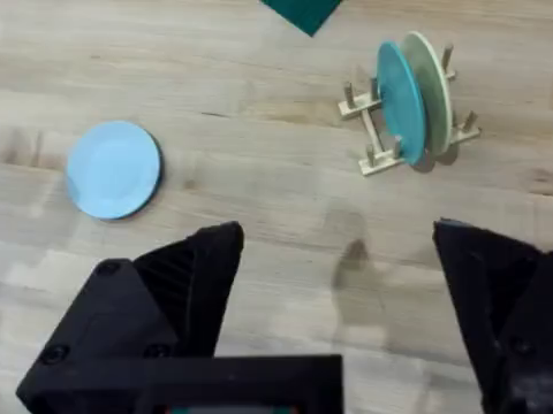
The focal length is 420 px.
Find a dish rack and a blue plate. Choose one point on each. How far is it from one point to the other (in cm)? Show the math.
Dish rack: pixel (361, 106), depth ≈ 44.8 cm
Blue plate: pixel (113, 169), depth ≈ 48.6 cm
Difference in the image plane ≈ 29.1 cm
Depth difference = 48.6 − 44.8 = 3.8 cm
Straight-line distance = √(difference in the image plane² + depth difference²) = √(29.1² + 3.8²) = 29.3 cm
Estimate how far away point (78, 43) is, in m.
0.524
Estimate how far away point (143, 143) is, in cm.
48.4
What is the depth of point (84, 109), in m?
0.509
